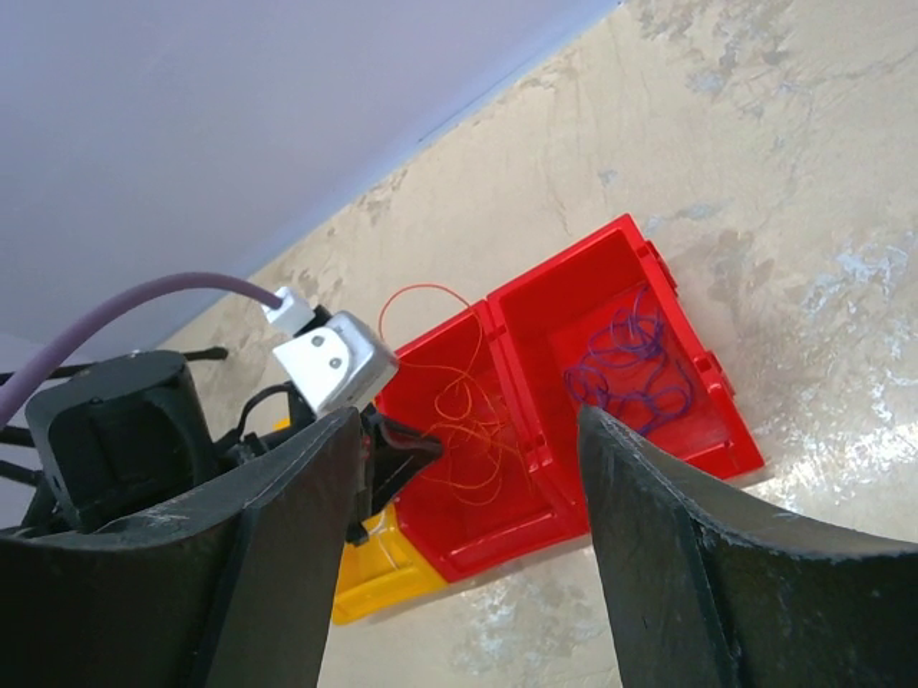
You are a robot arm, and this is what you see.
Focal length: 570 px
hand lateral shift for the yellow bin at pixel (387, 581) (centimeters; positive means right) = -6.3
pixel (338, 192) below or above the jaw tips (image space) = above
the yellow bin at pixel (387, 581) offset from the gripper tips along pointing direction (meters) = 0.062
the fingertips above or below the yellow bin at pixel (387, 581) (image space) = above
